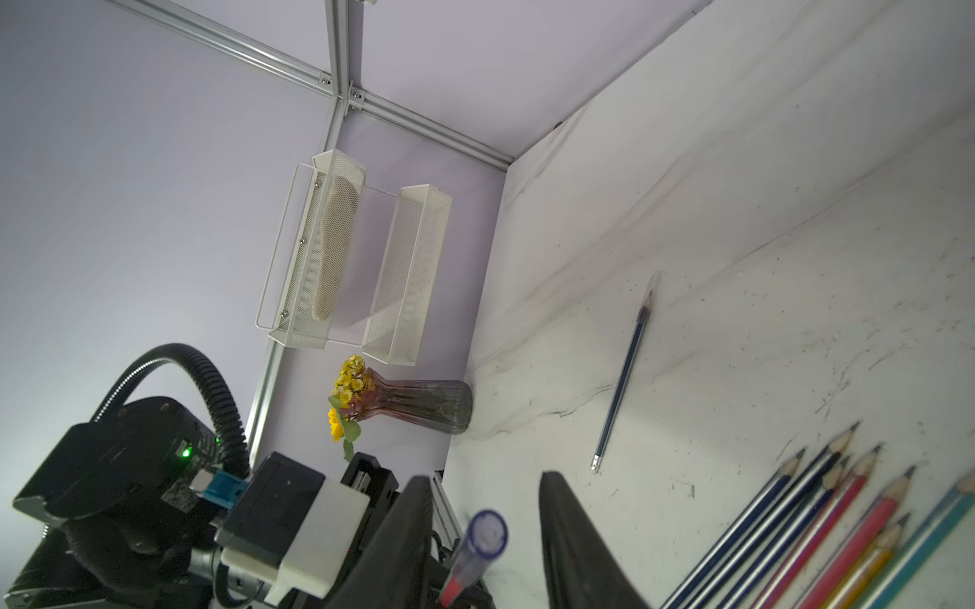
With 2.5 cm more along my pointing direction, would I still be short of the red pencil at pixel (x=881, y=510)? yes
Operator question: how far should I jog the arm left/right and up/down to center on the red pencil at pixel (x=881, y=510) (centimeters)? right by 20.2 cm / down by 8.0 cm
